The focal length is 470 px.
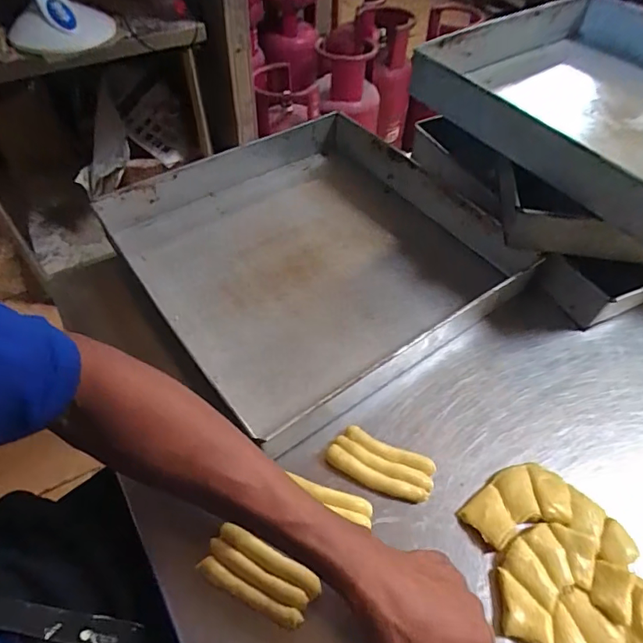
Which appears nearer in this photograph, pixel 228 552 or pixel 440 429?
pixel 228 552

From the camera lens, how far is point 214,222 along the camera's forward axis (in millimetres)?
677

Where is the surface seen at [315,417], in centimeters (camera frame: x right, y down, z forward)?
(-0.7, 9.7, 46.9)

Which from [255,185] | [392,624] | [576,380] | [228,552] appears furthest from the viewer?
[255,185]

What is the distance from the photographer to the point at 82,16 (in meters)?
1.273

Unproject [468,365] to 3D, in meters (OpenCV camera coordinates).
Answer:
(0.167, 0.050, 0.531)

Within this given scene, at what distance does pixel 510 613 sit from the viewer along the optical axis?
374 mm

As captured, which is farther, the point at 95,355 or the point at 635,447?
the point at 635,447

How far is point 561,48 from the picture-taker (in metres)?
0.786

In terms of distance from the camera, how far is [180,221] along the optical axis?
2.195ft

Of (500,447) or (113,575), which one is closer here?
(113,575)

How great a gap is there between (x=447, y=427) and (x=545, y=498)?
0.107 metres

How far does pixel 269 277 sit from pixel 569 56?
65.7cm

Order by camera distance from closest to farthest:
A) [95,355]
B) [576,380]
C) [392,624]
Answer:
[392,624] < [95,355] < [576,380]

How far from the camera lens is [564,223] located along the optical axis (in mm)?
520

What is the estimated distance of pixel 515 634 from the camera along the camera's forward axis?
366 mm

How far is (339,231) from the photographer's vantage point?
2.186ft

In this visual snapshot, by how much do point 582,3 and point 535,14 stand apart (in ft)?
0.320

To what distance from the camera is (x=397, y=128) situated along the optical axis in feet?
6.447

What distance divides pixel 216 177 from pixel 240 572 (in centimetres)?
52.2

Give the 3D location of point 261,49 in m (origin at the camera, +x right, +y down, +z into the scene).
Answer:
(-0.302, -1.365, 2.352)

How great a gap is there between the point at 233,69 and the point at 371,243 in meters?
1.117

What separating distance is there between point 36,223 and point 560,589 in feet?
6.211
